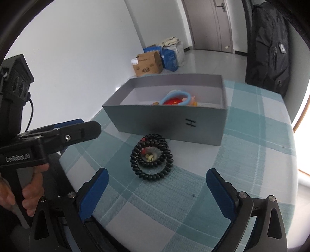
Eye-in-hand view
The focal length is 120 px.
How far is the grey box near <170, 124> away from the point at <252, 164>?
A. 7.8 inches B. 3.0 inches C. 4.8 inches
C. 4.8 inches
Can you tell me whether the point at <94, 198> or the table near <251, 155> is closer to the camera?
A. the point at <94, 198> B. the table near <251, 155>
A. the point at <94, 198>
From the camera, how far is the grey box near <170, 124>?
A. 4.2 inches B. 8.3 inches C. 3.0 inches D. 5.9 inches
D. 5.9 inches
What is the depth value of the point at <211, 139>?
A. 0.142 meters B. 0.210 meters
A. 0.142 meters
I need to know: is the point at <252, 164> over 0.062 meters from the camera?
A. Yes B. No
A. Yes
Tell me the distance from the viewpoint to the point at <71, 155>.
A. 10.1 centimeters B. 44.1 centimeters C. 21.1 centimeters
C. 21.1 centimeters
